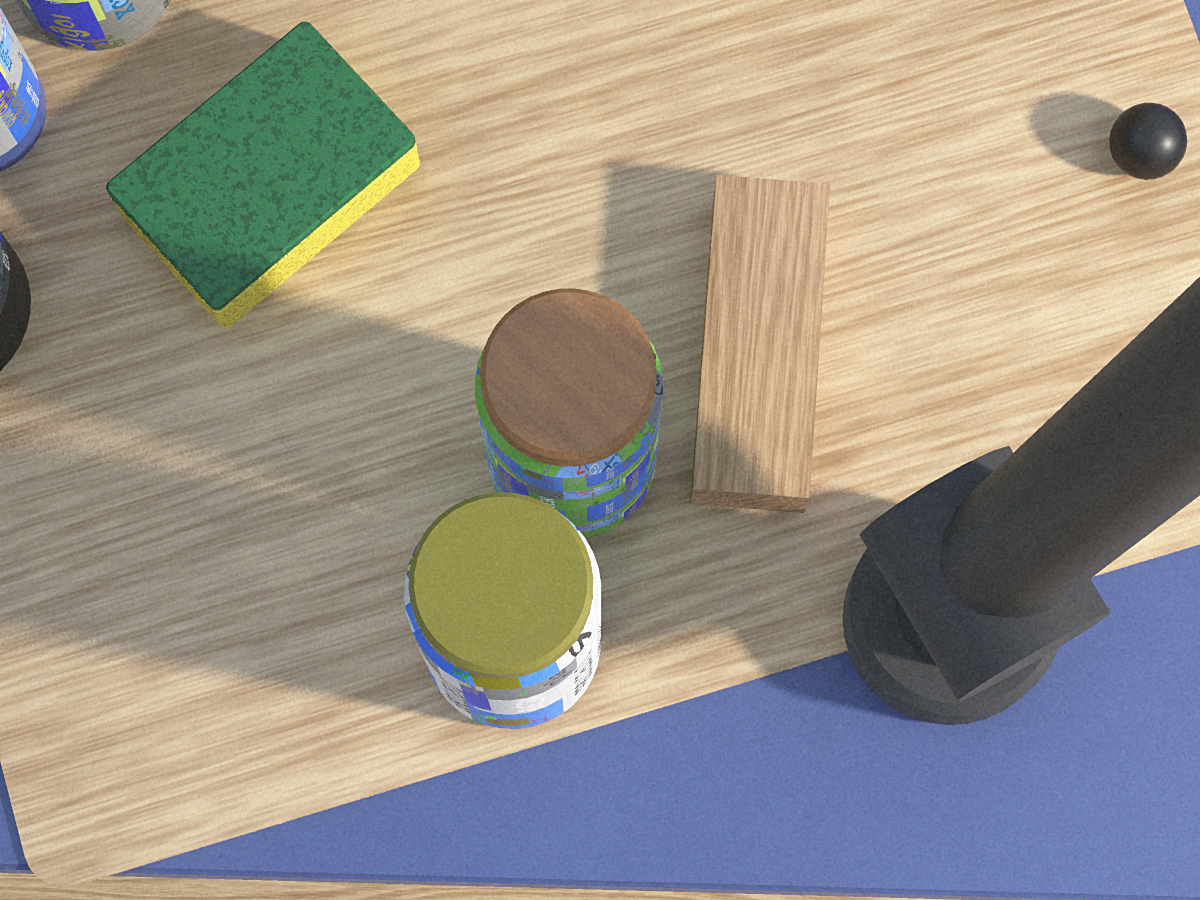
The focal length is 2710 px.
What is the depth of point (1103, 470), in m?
0.787
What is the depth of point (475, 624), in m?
0.903
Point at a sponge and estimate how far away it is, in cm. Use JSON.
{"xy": [265, 174], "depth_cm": 104.8}
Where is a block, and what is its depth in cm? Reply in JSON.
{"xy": [760, 344], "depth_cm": 103.7}
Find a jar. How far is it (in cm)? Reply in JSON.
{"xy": [506, 609], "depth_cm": 90.4}
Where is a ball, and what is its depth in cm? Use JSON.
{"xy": [1148, 141], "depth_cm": 105.5}
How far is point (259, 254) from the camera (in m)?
1.041
